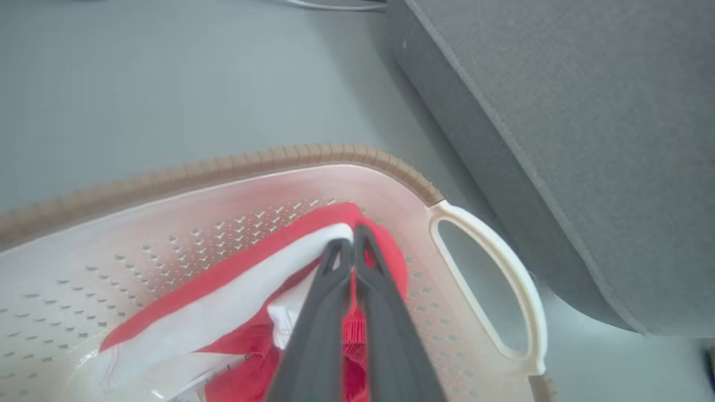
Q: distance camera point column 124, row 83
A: I'd say 11.1 in.
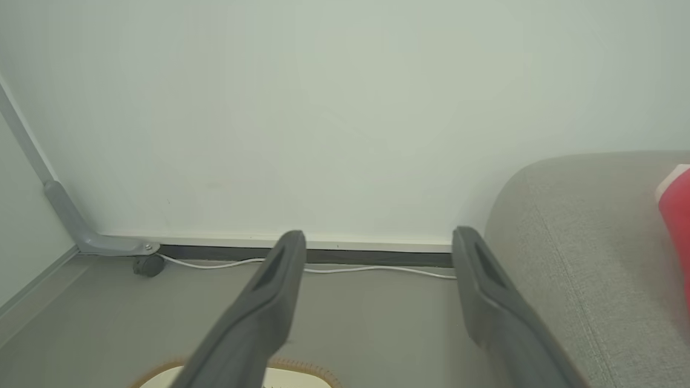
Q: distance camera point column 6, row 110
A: I'd say 31.1 in.
